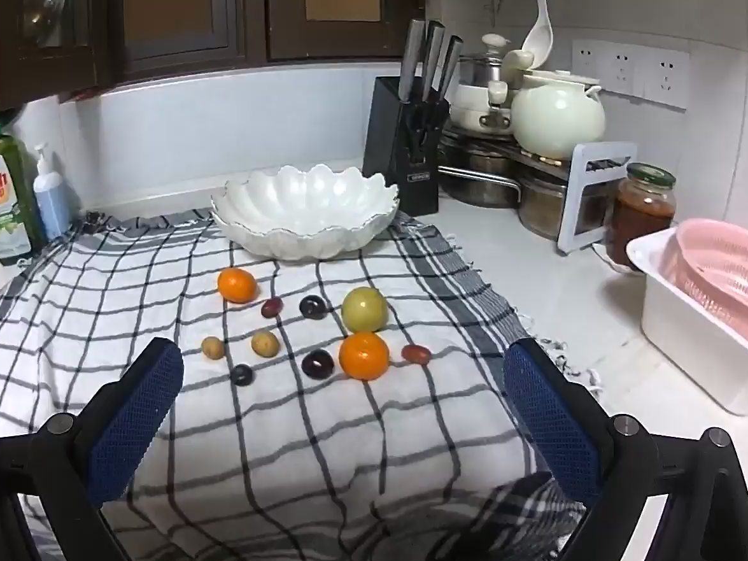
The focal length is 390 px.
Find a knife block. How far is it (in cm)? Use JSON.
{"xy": [402, 134], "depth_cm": 60.6}
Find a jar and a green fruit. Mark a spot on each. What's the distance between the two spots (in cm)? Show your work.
Jar: pixel (643, 205), depth ≈ 43.2 cm
Green fruit: pixel (363, 309), depth ≈ 38.3 cm
Gap across the image ≈ 41.4 cm
Depth gap = 43.2 − 38.3 = 4.9 cm
Straight-line distance = √(gap across the image² + depth gap²) = √(41.4² + 4.9²) = 41.7 cm
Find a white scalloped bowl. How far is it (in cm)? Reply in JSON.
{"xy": [293, 214], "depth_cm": 67.3}
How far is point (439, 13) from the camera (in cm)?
74.7
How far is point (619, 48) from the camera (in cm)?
50.6
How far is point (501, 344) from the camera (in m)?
0.364
